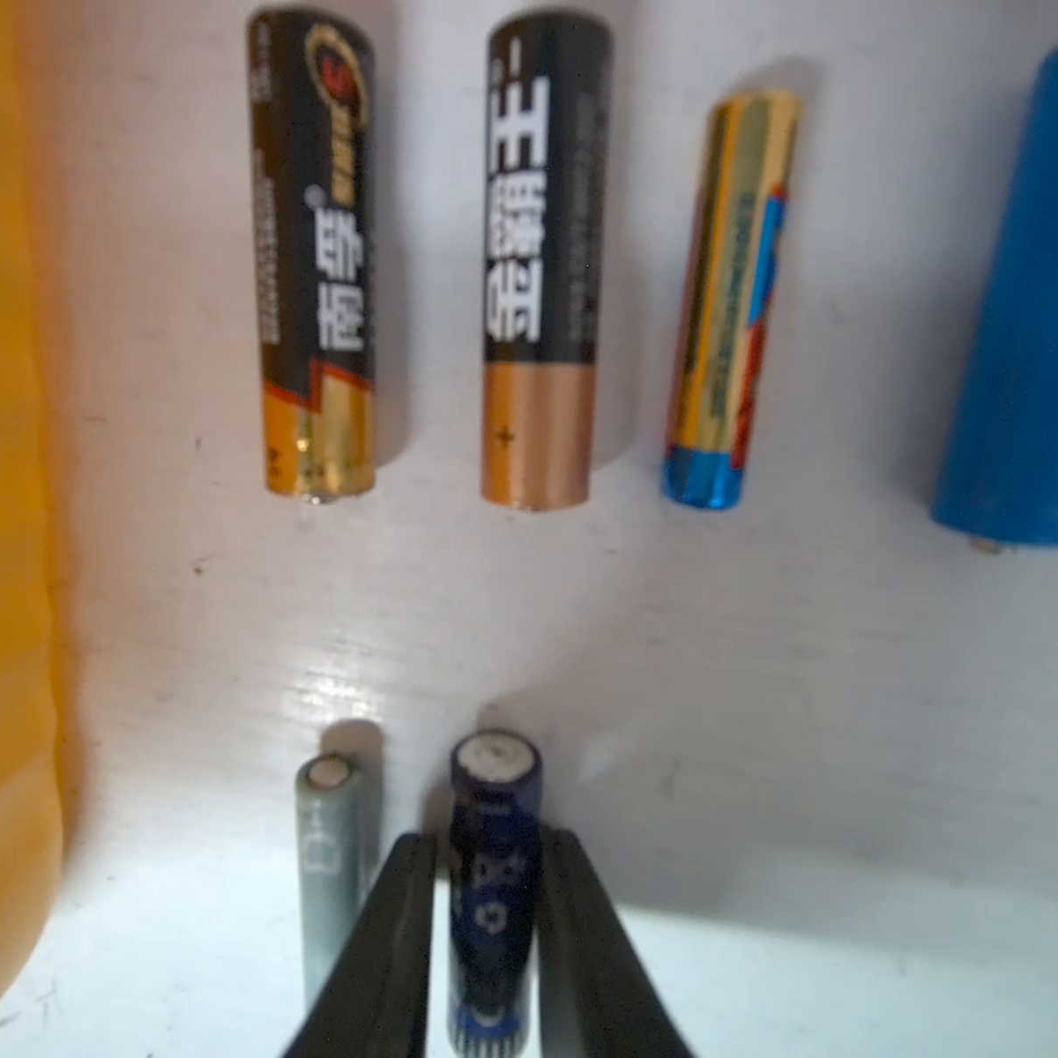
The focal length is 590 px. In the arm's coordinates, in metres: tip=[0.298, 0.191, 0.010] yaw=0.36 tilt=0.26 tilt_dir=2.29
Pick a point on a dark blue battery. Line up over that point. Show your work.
Dark blue battery: pixel (493, 796)
Spot straight below the gripper: (478, 864)
Error right in the image: about 0.003 m
Error up in the image: about 0.019 m
Image right, in the arm's axes = (cos(yaw), sin(yaw)) = (cos(0.36), sin(0.36)) = (0.936, 0.352)
Image up, in the arm's axes = (-sin(yaw), cos(yaw)) = (-0.352, 0.936)
Move = error right * image right + error up * image up = 0.003 * (0.936, 0.352) + 0.019 * (-0.352, 0.936) = (-0.004, 0.019) m
Target = tip + move = (0.298, 0.191) + (-0.004, 0.019) = (0.294, 0.210) m
Length of the move = sqrt((-0.004)^2 + 0.019^2) = 0.019 m
Already lined up (within 0.02 m)? 0.019 < 0.02, so yes
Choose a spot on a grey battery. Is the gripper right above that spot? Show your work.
Grey battery: pixel (332, 852)
Spot straight below the gripper: (478, 864)
Error right in the image: about -0.021 m
Error up in the image: about 0.007 m
Image right, in the arm's axes = (cos(yaw), sin(yaw)) = (cos(0.36), sin(0.36)) = (0.936, 0.352)
Image up, in the arm's axes = (-sin(yaw), cos(yaw)) = (-0.352, 0.936)
Move = error right * image right + error up * image up = -0.021 * (0.936, 0.352) + 0.007 * (-0.352, 0.936) = (-0.022, -0.001) m
Target = tip + move = (0.298, 0.191) + (-0.022, -0.001) = (0.276, 0.190) m
Length of the move = sqrt((-0.022)^2 + (-0.001)^2) = 0.022 m
Lined up (within 0.02 m)? 0.022 >= 0.02, so no
